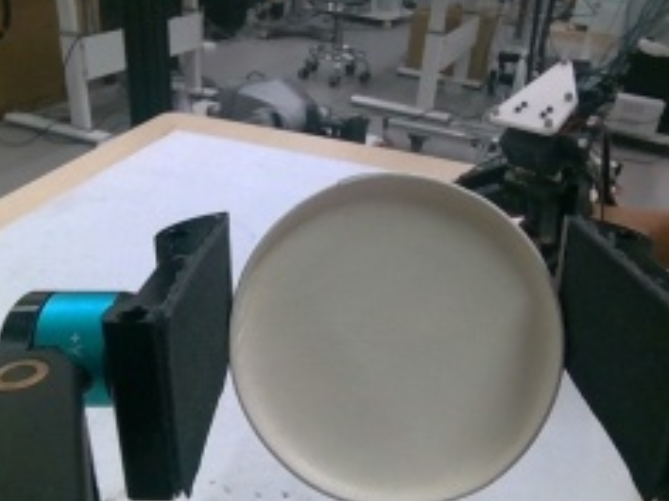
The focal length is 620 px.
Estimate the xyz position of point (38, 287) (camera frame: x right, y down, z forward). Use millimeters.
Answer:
(-218, 27, 455)

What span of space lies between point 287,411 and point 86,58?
2423mm

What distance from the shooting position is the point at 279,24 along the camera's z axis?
4.262 metres

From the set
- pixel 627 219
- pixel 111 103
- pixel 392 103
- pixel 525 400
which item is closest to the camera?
pixel 525 400

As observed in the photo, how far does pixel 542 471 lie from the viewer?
345mm

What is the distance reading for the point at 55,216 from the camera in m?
0.550

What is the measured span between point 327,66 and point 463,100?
85.1 centimetres

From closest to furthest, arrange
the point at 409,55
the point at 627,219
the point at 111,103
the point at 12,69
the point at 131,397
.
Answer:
the point at 131,397 → the point at 627,219 → the point at 12,69 → the point at 111,103 → the point at 409,55

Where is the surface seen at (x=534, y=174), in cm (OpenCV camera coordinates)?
(14.0, -5.4, 43.1)

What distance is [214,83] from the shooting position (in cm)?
312.0

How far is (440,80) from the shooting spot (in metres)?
3.437

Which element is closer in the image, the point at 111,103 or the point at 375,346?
the point at 375,346

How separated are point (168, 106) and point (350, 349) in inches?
62.52

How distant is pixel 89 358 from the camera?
7.8 cm

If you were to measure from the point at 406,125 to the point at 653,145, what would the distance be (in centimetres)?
120.9

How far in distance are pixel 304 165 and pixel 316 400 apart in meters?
0.618

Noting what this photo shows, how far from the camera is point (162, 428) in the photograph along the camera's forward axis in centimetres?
7.5

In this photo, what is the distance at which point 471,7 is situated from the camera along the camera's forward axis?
319.3 centimetres

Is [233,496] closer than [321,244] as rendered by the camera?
No

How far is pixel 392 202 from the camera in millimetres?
100

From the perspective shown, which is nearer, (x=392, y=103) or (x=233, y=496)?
(x=233, y=496)

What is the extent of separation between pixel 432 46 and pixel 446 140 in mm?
563

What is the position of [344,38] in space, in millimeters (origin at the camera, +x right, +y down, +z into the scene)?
(70, -1476, 4279)
